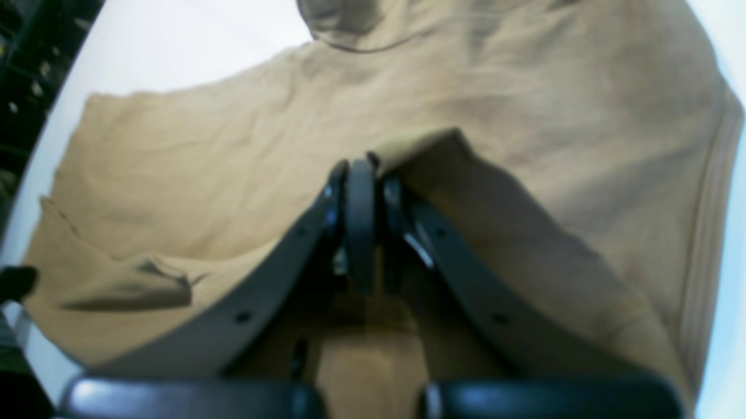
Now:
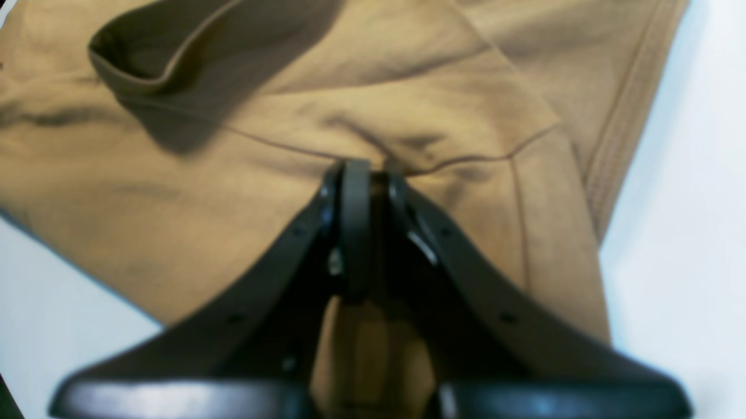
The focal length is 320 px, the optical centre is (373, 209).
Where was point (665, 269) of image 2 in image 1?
out of view
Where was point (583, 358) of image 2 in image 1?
on the gripper
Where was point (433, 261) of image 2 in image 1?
on the gripper
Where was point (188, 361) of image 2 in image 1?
on the gripper
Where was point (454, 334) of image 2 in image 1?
on the gripper
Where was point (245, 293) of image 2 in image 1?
on the gripper
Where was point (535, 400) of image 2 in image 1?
on the gripper
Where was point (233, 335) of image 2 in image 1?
on the gripper
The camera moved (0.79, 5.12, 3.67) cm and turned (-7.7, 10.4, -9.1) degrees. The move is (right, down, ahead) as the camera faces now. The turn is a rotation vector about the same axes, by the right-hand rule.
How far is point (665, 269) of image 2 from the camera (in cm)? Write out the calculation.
In image 1: out of view, so can't triangulate
Depth by eye ≈ 9.8 cm
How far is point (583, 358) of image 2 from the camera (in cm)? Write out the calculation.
In image 1: it moves with the camera, so can't triangulate
Depth by eye ≈ 4.9 cm
